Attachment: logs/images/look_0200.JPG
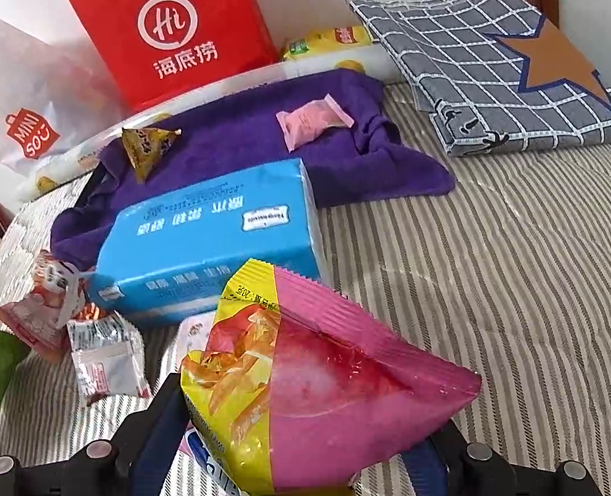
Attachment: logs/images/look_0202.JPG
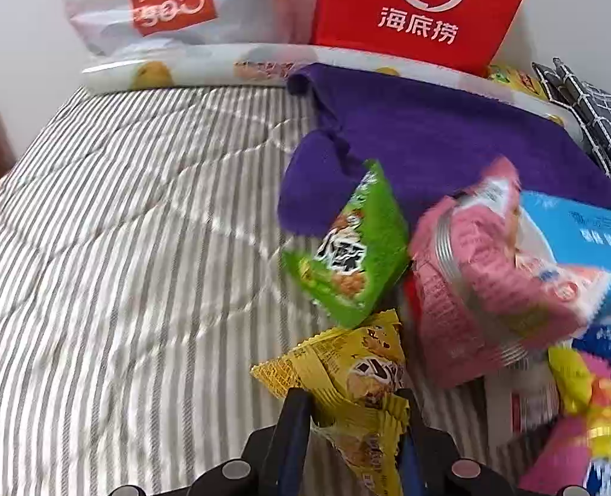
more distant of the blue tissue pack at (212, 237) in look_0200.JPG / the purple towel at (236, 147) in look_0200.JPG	The purple towel
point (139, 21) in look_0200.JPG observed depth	0.366 meters
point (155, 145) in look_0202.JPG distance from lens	0.291 meters
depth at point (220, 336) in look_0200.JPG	0.107 meters
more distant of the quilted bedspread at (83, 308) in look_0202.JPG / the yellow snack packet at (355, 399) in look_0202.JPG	The quilted bedspread
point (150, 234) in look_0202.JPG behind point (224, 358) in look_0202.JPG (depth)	0.051 meters
